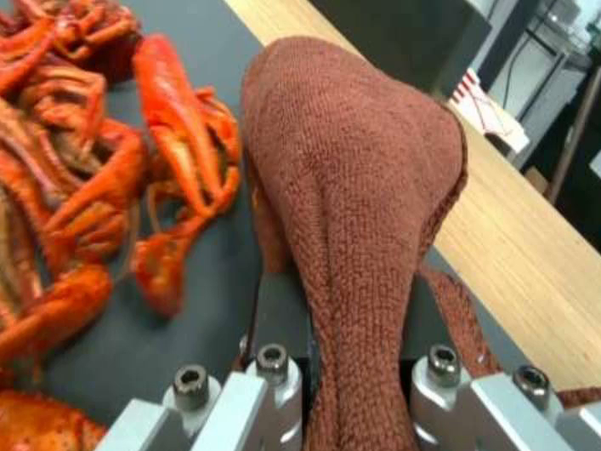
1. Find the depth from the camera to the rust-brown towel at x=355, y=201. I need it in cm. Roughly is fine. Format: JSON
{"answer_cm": 11}
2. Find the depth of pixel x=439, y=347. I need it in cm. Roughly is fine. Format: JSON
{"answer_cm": 9}
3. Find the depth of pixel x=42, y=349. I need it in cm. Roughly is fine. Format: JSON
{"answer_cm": 10}
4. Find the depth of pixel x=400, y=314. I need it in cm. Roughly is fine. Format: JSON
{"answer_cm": 10}
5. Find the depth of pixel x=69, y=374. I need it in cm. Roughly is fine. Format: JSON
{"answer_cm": 11}
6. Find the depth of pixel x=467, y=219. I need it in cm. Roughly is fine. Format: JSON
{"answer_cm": 31}
